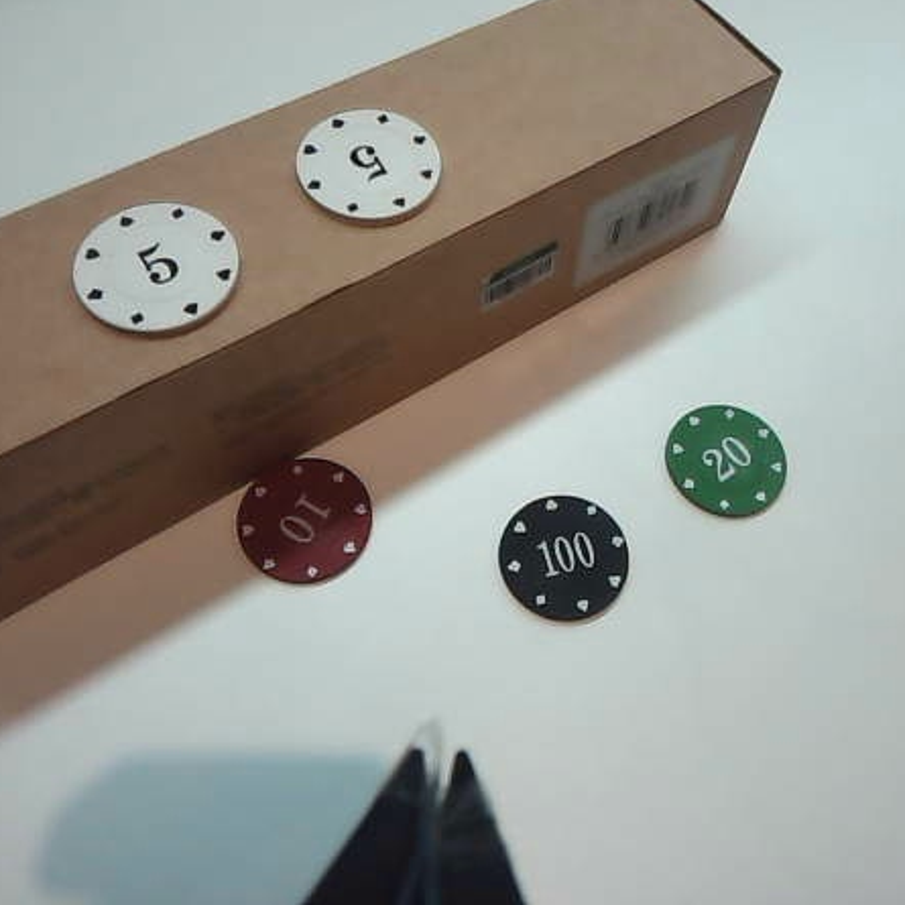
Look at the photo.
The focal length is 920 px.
Operator: Could you work out how far sideways the hand must move to line up with the green chip at pixel (725,460)?
Robot: I'd say 0.071 m to the right.
Operator: Are my fingertips within 0.1 m of the black chip at pixel (566,558)? Return a boolean.
Robot: false
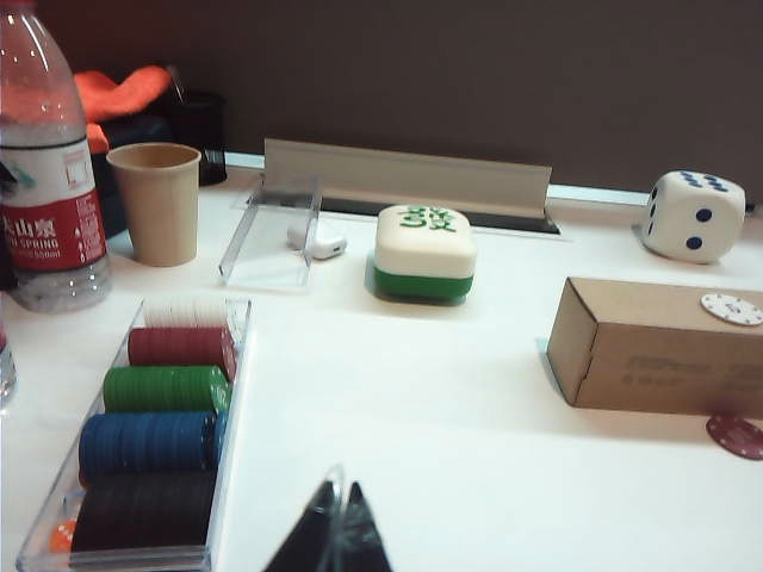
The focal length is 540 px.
Operator: Could you work out how far sideways the hand must move to line up with the white chip at pixel (731,309)?
Robot: I'd say 0.232 m to the right.
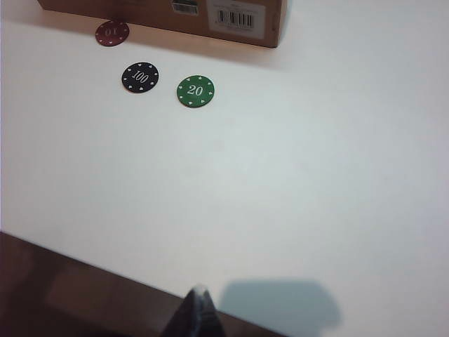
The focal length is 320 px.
Operator: Could you work out how far sideways the hand must move to line up with the black chip at pixel (140,77)?
Robot: I'd say 0.089 m to the left.
